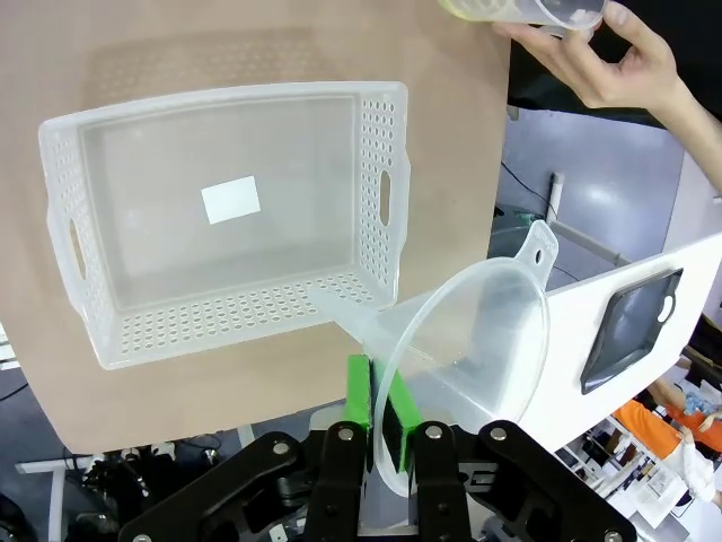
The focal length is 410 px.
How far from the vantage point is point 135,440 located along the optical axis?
427 millimetres

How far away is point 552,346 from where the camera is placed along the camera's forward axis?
2.378 ft

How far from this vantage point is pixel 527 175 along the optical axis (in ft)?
5.493

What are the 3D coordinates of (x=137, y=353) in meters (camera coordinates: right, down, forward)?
(-0.196, 0.066, 0.313)

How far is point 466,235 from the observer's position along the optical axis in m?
0.506

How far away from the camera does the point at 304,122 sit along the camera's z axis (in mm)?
360

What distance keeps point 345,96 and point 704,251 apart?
51.60 inches

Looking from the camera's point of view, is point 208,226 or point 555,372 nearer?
point 208,226

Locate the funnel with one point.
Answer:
[480, 340]

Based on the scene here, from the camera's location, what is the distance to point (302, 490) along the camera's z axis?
0.311 ft

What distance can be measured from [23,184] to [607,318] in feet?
3.210

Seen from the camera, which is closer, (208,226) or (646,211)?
(208,226)

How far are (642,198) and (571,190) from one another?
0.843m

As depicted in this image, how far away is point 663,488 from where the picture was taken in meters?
2.345

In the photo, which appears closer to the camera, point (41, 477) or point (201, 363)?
point (201, 363)

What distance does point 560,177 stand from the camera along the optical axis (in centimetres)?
173.8

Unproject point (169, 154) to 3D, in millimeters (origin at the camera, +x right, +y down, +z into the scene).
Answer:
(-170, -109, 321)

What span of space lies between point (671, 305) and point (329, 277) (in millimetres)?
1057
